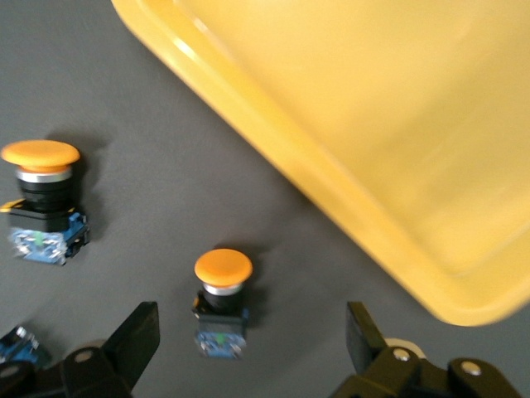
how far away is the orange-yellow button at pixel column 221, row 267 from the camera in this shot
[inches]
8.8 inches, roughly.

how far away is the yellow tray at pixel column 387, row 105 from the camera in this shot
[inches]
8.1 inches, roughly.

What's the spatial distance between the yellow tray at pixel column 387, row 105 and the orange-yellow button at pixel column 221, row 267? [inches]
~6.1 inches

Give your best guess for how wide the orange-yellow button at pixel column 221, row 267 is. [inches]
About 1.6 inches, judging by the image.

